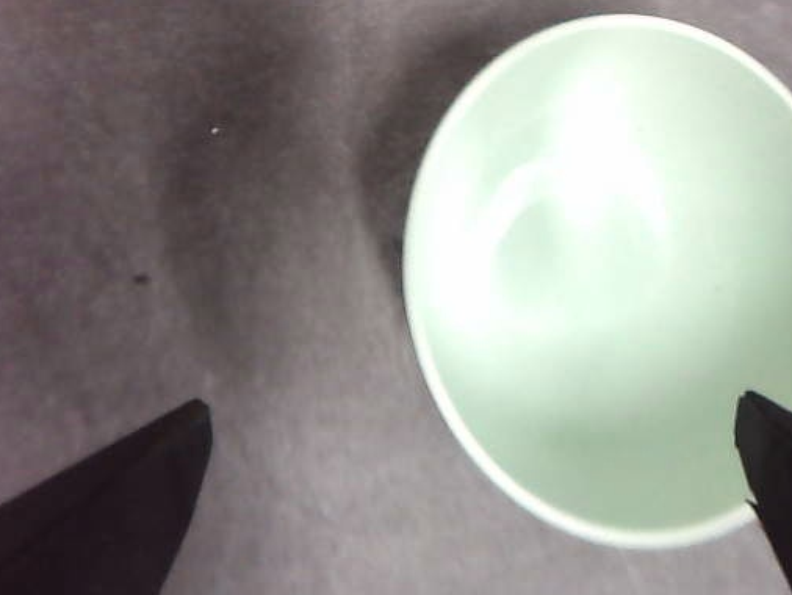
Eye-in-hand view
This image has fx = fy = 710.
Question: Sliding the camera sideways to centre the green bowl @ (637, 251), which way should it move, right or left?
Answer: Right.

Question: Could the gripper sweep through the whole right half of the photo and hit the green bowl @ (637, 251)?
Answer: Yes.

